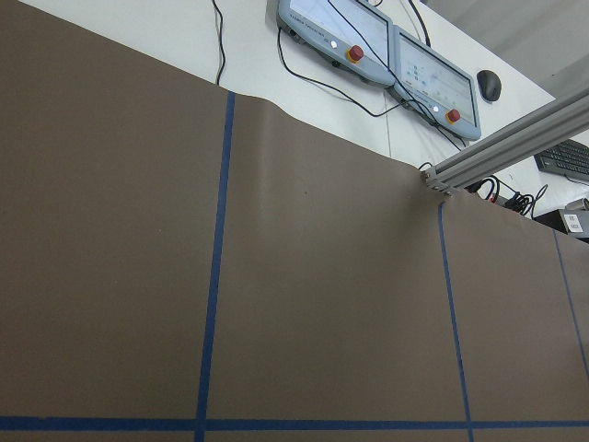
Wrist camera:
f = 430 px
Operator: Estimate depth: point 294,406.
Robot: 46 cm
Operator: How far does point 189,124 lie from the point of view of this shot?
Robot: 51 cm
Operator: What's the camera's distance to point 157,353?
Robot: 40 cm
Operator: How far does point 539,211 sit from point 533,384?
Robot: 62 cm
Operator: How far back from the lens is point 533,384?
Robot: 72 cm
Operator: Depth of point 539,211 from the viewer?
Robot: 118 cm
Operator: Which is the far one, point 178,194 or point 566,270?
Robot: point 566,270
